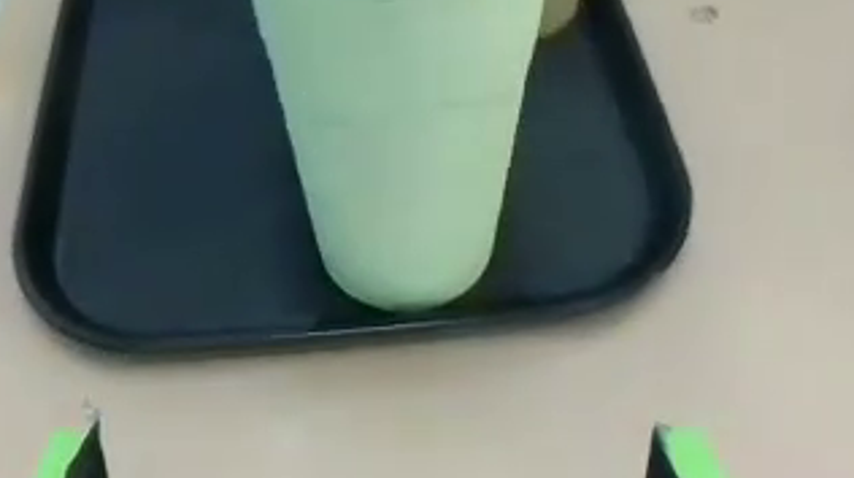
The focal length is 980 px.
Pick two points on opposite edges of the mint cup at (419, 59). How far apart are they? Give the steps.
Actual size ≈ 7.1 cm
Edge pixels: (268, 59), (531, 59)
Apparent size = 531 − 268 = 263 px
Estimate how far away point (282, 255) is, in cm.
37.0
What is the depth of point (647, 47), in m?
0.437
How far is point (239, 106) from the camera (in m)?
0.422
